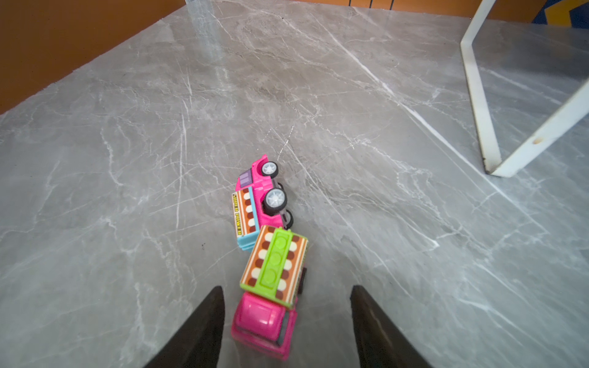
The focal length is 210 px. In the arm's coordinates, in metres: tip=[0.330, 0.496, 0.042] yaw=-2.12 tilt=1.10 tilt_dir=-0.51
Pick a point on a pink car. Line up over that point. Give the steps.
Pink car: at (262, 326)
Where the gripper would land: (284, 295)
Error right in the picture ≈ -0.009 m
Error up in the picture ≈ -0.010 m
Picture right, in the arm's axes = (cos(yaw), sin(yaw)) = (cos(-2.12), sin(-2.12)) = (-0.522, -0.853)
Picture up, in the arm's axes = (-sin(yaw), cos(yaw)) = (0.853, -0.522)
Move = error right × picture right + error up × picture up = -0.009 × (-0.522, -0.853) + (-0.010) × (0.853, -0.522) = (-0.004, 0.013) m
New position = tip + move = (0.330, 0.496) + (-0.004, 0.013) = (0.326, 0.509) m
Distance to move = √((-0.004)² + 0.013²) = 0.014 m
Lined up before moving (within 0.02 m)? 0.014 < 0.02, so yes
